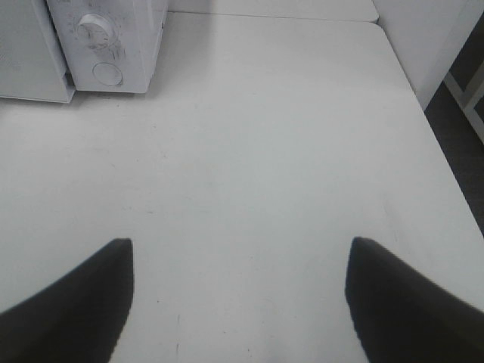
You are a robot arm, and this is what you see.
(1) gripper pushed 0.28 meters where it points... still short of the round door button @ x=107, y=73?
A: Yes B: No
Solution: A
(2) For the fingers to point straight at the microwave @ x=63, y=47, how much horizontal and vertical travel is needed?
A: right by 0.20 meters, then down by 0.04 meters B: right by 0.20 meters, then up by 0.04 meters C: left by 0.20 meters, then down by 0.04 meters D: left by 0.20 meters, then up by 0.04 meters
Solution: D
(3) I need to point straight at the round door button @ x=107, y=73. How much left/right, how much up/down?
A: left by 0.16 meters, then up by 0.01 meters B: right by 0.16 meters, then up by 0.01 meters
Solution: A
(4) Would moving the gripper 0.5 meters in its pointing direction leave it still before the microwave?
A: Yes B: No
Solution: B
